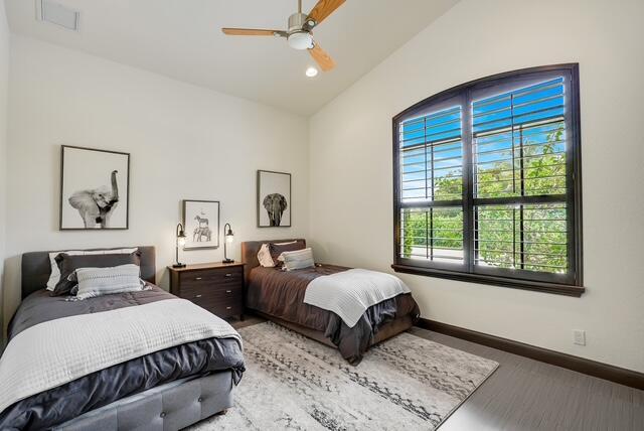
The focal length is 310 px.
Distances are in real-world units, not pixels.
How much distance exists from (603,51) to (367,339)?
319 cm

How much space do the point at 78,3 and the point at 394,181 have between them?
12.1ft

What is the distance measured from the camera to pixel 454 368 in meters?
2.71

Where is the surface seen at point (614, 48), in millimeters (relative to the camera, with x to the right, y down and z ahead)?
(2373, -1352, 2482)

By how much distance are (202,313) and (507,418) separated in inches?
86.6

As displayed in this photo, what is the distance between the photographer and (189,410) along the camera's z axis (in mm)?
1869

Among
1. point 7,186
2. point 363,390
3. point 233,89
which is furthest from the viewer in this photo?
point 233,89

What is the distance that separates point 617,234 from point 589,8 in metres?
1.91

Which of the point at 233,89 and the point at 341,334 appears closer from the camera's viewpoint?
the point at 341,334

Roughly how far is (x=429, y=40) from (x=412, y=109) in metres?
0.81

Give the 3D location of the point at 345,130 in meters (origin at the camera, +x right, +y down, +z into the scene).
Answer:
(0.37, -1.33, 4.77)

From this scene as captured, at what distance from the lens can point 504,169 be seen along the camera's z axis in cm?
309

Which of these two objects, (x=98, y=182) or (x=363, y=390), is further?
(x=98, y=182)

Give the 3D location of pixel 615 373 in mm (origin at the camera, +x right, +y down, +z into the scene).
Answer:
(2337, 1254, 2436)

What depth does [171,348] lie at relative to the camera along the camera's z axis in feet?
6.04

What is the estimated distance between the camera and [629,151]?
2.42m

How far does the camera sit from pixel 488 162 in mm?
3213

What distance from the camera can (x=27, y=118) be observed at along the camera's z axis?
3006 millimetres

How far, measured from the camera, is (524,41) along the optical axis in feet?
9.63

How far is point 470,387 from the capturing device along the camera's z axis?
2393 mm

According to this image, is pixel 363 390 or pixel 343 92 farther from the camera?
pixel 343 92

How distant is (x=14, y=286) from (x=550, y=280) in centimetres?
506

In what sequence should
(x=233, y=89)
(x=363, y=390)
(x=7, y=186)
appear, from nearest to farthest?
(x=363, y=390) → (x=7, y=186) → (x=233, y=89)
